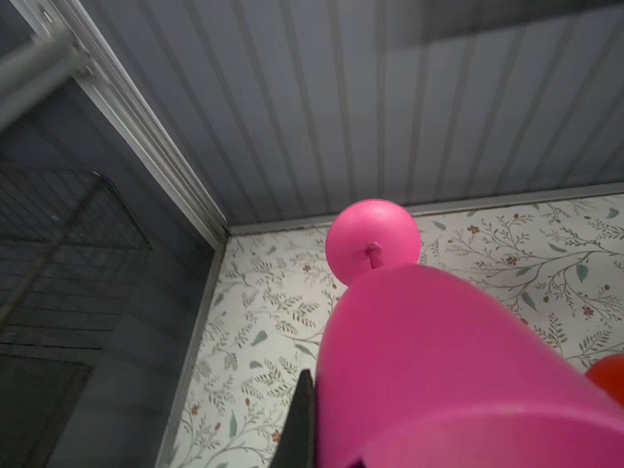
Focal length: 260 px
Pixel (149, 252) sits 0.439 m from the camera.
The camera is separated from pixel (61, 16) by 0.313 m.
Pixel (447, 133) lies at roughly 0.434 m from the camera.
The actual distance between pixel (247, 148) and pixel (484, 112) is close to 0.391 m.
